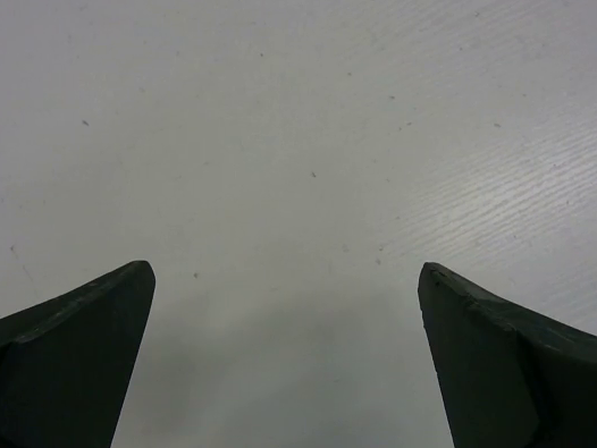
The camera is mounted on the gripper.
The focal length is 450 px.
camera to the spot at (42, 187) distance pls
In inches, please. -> 10.8 in
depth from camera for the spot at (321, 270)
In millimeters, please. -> 235 mm
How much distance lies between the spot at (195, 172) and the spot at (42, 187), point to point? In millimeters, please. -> 102 mm
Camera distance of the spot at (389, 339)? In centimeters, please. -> 22.4 cm
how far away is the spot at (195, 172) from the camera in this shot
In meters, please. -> 0.256 m
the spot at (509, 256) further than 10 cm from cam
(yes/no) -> yes
